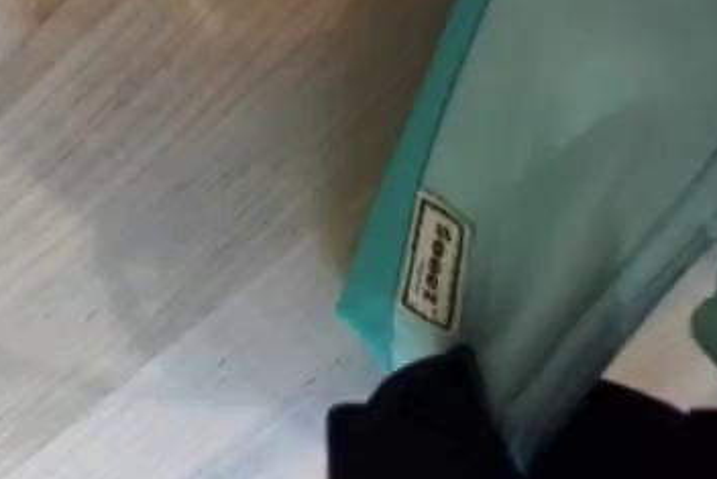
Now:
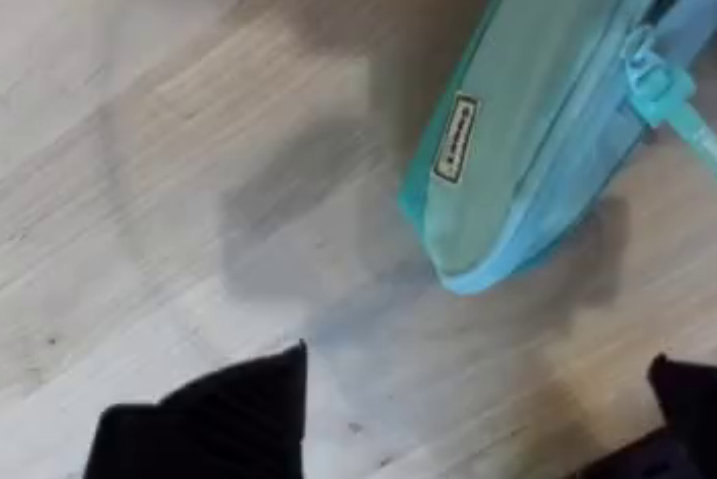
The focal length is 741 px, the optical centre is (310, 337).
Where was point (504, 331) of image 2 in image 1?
hidden
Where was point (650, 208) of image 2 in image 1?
hidden
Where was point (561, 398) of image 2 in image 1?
out of view
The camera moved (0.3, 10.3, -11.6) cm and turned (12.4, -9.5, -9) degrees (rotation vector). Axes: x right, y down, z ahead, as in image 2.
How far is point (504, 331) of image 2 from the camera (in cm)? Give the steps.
Same point in image 1: hidden, so can't triangulate
Estimated depth ~ 37.6 cm
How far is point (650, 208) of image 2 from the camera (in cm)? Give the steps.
Same point in image 1: hidden, so can't triangulate
Estimated depth ~ 35.5 cm
